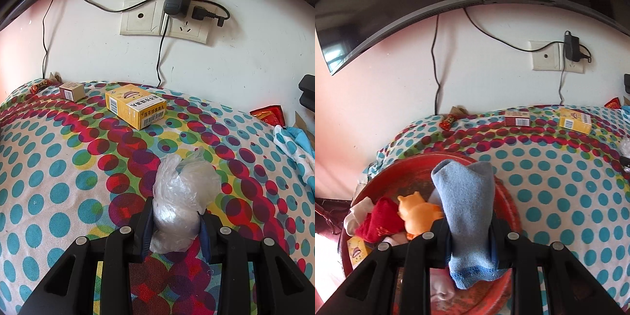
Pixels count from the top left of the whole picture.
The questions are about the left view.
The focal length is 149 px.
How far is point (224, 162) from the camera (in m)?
0.177
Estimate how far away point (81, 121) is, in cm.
18.6
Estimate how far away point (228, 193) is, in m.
0.149
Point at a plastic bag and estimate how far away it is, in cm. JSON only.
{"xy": [183, 206], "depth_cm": 9.6}
